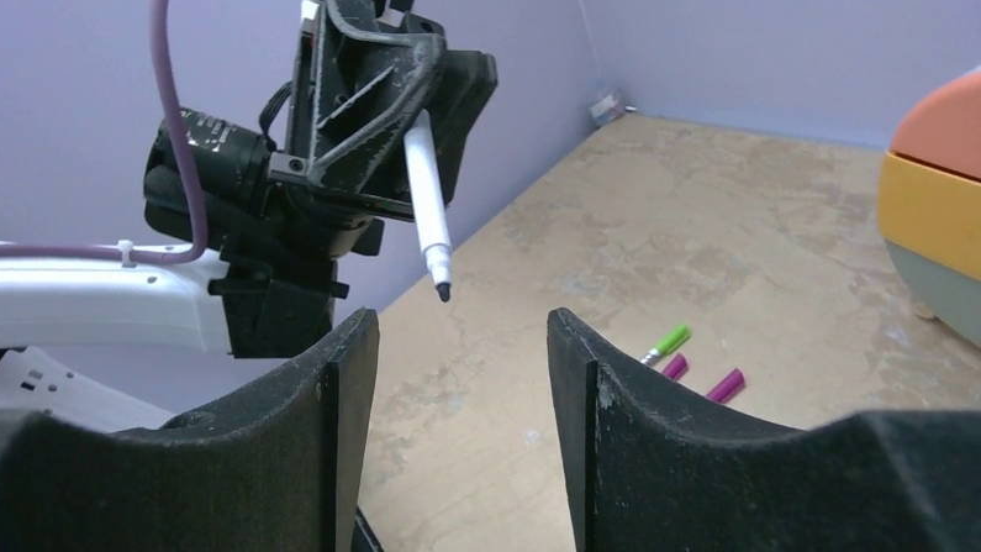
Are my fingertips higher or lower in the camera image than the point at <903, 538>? The fingertips are higher in the camera image.
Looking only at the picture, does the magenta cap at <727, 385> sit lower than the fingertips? Yes.
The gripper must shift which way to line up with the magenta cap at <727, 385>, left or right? Looks like right.
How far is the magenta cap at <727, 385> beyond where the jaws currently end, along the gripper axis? I'd say 5.2 in.
